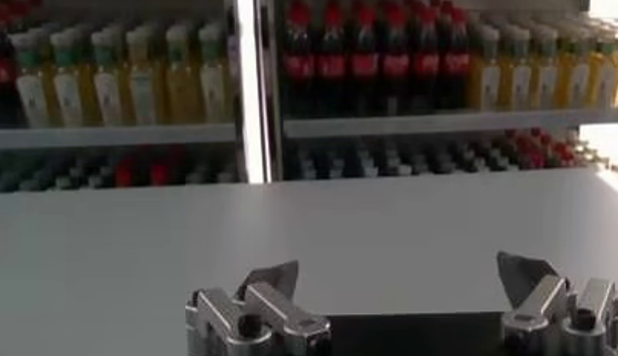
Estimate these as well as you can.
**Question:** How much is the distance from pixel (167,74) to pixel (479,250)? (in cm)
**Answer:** They're about 87.6 cm apart.

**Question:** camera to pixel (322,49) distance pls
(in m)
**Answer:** Roughly 1.112 m.

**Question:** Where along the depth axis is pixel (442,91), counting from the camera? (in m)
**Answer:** 1.155 m from the camera.

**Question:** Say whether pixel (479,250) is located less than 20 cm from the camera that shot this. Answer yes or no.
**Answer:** no

